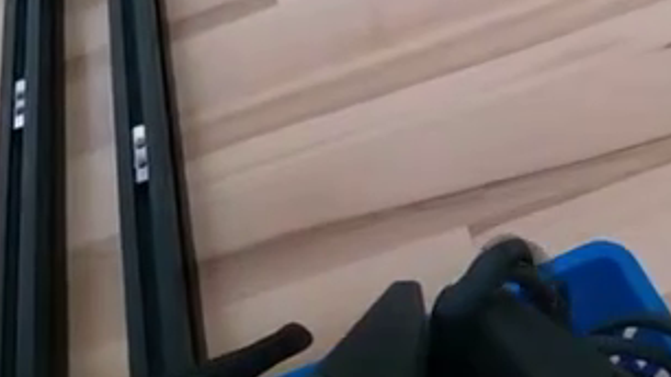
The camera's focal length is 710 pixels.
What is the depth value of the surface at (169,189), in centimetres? Looks like 27.7 centimetres.
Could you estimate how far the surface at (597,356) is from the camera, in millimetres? Roughly 77 millimetres from the viewpoint.
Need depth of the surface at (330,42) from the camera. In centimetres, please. The camera is 31.0 centimetres from the surface at (330,42).
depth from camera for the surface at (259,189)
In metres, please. Close to 0.284 metres.
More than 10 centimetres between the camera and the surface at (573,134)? yes
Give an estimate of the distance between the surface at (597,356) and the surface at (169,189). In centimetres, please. 22.1 centimetres or so.
